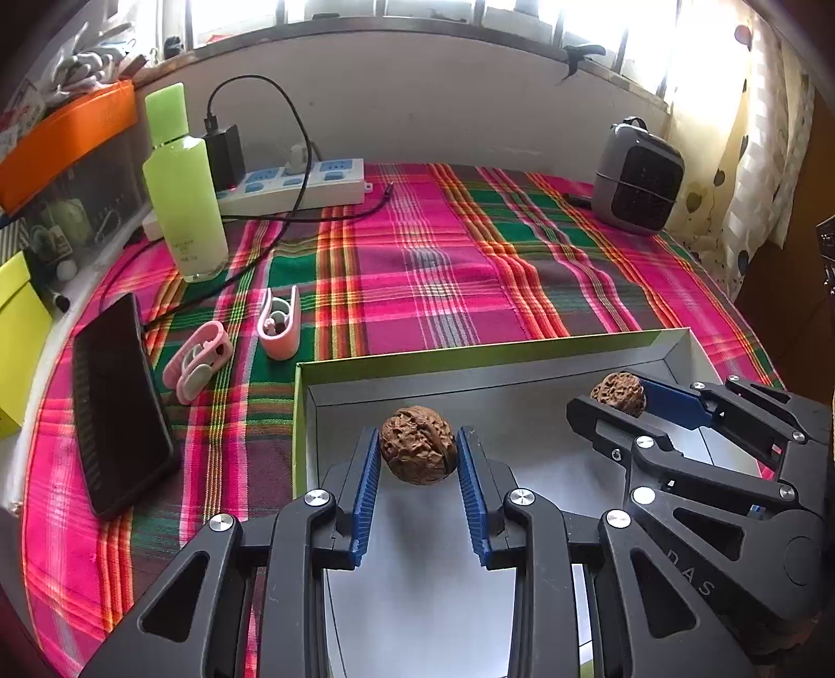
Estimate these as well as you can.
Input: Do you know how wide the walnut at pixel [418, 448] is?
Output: 2.6 centimetres
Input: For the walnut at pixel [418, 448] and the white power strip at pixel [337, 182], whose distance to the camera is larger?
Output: the white power strip
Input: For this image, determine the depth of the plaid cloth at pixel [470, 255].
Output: 23.8 centimetres
